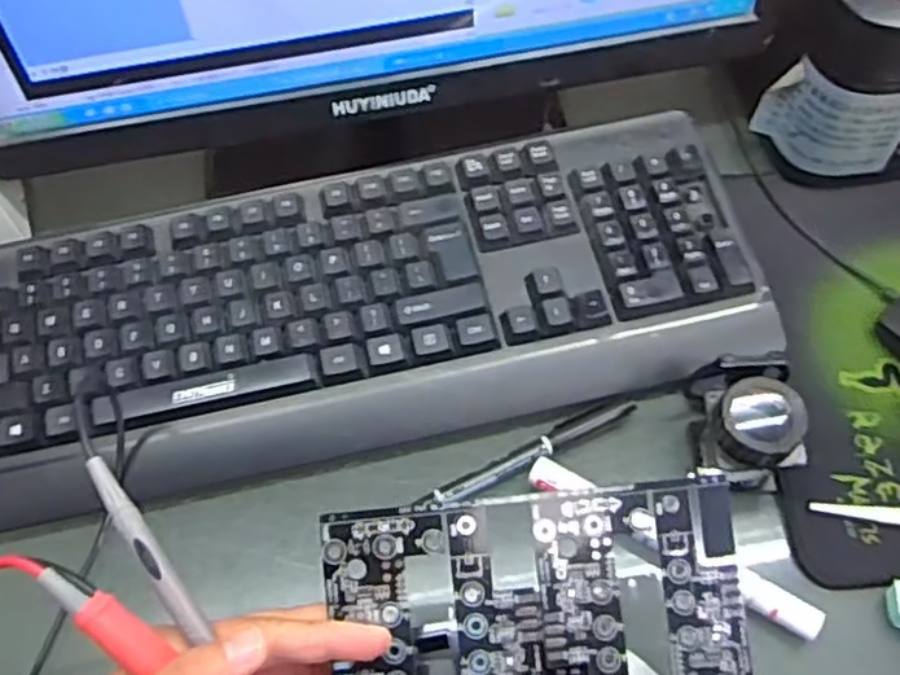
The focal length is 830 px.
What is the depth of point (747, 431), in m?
0.377
